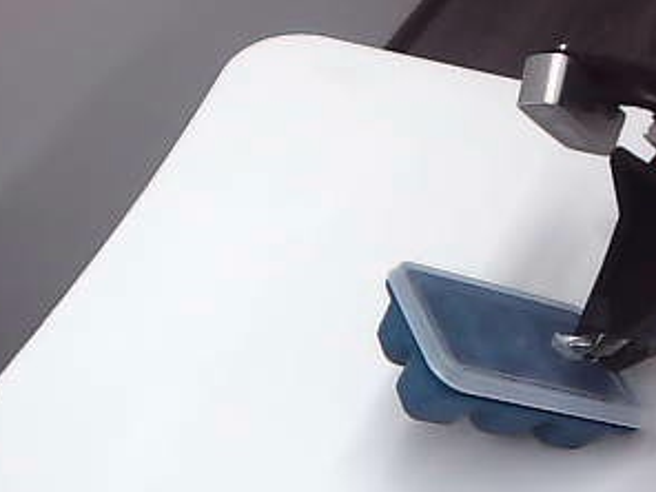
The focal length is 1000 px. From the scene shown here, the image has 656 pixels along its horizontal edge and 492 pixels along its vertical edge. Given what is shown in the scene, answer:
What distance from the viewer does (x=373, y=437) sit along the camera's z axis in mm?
463

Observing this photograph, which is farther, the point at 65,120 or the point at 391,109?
the point at 65,120

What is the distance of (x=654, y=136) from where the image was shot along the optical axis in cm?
41.0

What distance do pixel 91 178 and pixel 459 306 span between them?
72.8cm

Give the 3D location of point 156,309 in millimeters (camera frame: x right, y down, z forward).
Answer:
(-90, 33, 523)

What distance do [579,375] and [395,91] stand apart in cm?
25.8

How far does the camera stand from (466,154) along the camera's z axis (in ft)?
1.954

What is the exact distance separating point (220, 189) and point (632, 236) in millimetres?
250

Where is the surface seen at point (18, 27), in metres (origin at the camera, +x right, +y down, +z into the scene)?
(-0.288, -0.204, 0.916)

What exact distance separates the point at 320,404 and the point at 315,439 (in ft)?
0.064

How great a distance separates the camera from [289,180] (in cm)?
58.8

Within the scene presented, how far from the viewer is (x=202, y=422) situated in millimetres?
472

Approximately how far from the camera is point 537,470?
17.62 inches

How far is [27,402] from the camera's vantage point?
0.483 metres

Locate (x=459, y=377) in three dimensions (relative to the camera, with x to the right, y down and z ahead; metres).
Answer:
(0.051, 0.052, 0.401)

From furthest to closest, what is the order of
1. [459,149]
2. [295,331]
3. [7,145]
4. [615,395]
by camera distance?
1. [7,145]
2. [459,149]
3. [295,331]
4. [615,395]

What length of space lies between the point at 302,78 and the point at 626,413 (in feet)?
1.026

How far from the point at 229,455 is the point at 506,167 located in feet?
0.785

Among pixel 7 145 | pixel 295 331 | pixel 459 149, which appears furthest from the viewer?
pixel 7 145

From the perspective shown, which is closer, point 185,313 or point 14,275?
point 185,313

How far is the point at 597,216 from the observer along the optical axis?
0.555 m

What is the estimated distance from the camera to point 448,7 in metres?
1.916
